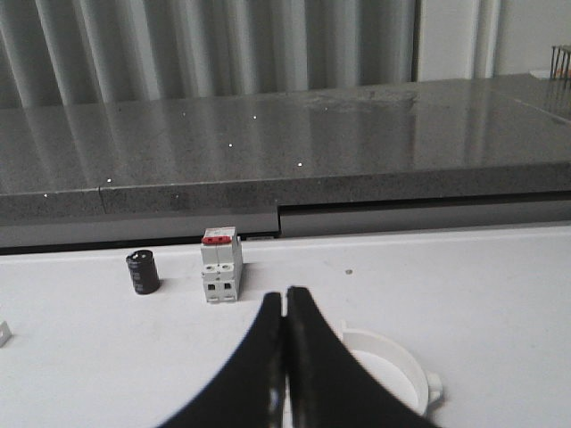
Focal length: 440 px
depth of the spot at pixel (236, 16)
40.5in.

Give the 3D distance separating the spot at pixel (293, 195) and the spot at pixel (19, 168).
16.9in.

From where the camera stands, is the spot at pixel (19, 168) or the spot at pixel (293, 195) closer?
The spot at pixel (293, 195).

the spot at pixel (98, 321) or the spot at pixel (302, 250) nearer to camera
The spot at pixel (98, 321).

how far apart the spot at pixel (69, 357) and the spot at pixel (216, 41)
33.2in.

